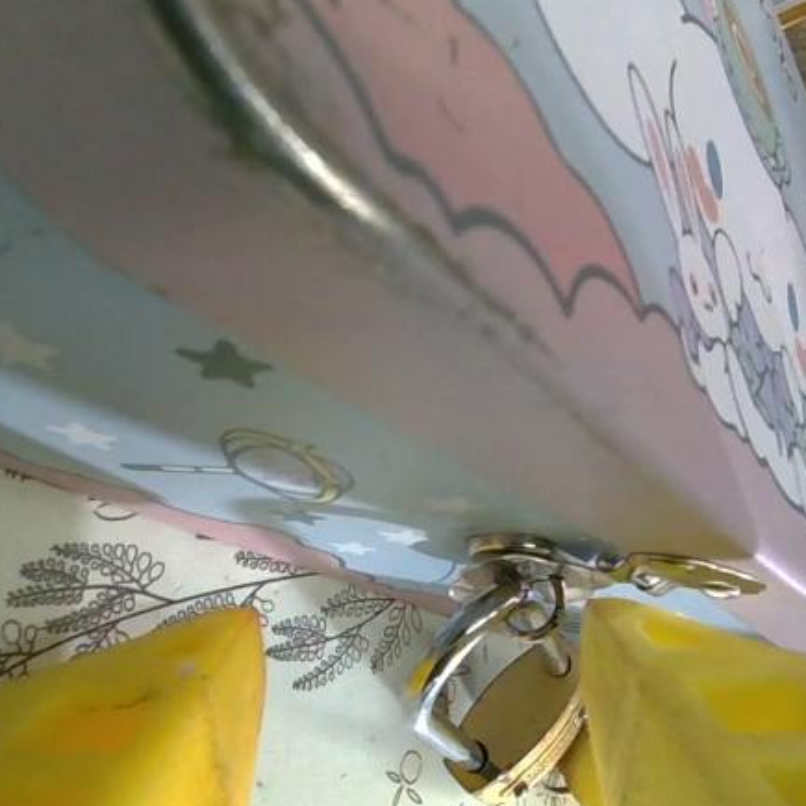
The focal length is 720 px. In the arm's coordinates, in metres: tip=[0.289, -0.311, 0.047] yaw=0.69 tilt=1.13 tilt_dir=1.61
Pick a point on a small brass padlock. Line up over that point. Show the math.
Small brass padlock: at (523, 736)
Where the gripper would land: (422, 639)
Error right in the picture ~ 0.051 m
Error up in the picture ~ -0.018 m
Picture right, in the arm's axes = (cos(yaw), sin(yaw)) = (cos(0.69), sin(0.69)) = (0.771, 0.637)
Picture up, in the arm's axes = (-sin(yaw), cos(yaw)) = (-0.637, 0.771)
Move = error right * picture right + error up * picture up = 0.051 * (0.771, 0.637) + (-0.018) * (-0.637, 0.771) = (0.051, 0.019) m
New position = tip + move = (0.289, -0.311) + (0.051, 0.019) = (0.340, -0.292) m
Length of the move = sqrt(0.051**2 + 0.019**2) = 0.054 m
Already lined up (within 0.02 m)? 0.054 >= 0.02, so no
